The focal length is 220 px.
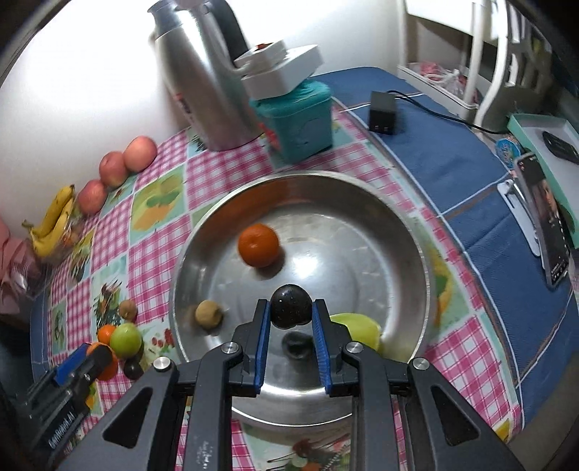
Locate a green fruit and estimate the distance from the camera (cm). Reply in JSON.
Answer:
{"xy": [362, 326], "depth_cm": 14.4}

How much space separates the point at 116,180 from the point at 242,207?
1.151ft

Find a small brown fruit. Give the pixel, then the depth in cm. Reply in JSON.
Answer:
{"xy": [209, 314], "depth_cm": 18.9}

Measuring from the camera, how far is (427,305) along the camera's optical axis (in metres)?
0.140

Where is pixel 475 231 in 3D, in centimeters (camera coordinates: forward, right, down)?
(18.1, 20.6, -2.0)

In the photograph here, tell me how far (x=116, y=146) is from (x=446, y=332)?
0.631 m

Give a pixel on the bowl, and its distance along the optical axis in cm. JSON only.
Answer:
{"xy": [362, 188], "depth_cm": 19.2}

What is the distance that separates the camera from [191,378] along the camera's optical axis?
62 mm

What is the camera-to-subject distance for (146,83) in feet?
0.889

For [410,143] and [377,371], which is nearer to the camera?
[377,371]

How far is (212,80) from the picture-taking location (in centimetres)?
21.2

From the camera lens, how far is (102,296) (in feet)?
0.843

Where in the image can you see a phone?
(543, 221)

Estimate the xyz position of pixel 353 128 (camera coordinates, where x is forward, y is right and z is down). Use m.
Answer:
(0.277, 0.094, -0.174)

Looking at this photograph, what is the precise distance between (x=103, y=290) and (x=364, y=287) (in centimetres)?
37.4

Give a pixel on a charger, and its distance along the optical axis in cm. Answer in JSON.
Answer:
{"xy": [381, 112], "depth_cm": 23.2}

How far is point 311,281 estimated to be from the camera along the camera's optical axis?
0.666ft

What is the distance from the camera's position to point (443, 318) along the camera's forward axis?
0.520 feet

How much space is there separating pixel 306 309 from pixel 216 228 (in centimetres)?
14.5

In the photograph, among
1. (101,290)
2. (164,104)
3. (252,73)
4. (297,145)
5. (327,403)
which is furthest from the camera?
(164,104)

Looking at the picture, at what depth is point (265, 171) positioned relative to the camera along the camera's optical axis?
0.273m

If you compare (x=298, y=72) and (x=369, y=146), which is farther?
(x=369, y=146)

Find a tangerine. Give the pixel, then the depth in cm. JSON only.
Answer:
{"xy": [258, 244], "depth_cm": 19.2}
